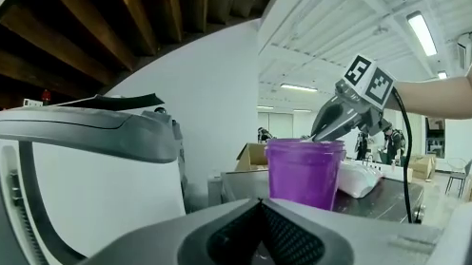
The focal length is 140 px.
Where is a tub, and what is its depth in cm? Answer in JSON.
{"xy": [304, 173], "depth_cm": 22.9}
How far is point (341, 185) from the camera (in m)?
0.369
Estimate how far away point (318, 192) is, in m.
0.229
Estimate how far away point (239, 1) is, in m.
1.213
